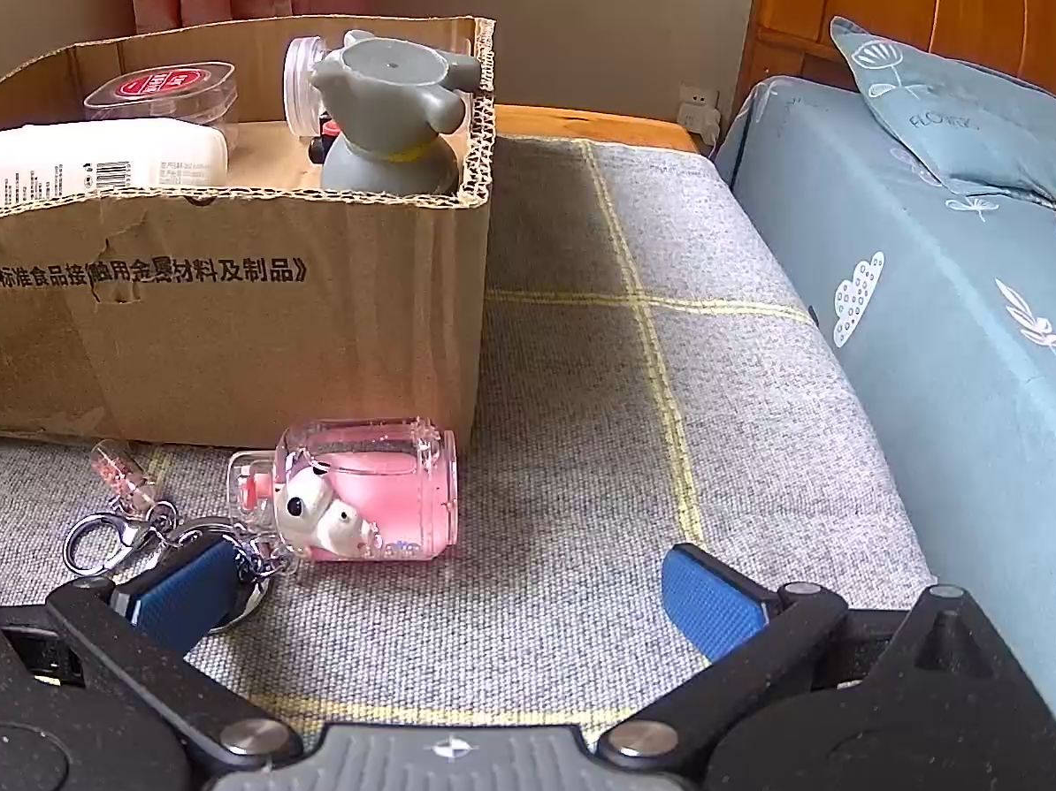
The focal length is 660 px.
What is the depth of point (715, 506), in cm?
16.8
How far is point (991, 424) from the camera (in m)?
0.427
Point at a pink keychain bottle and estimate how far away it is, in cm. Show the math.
Position in the image: (367, 490)
Endpoints: (341, 421), (343, 559)
Size in pixels = √((343 − 341)² + (559 − 421)²) = 138 px
Actual size ≈ 3.2 cm
Distance from the camera = focal length × actual size ÷ size in pixels = 660 × 3.2 ÷ 138 = 15.3 cm
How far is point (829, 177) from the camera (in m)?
0.753
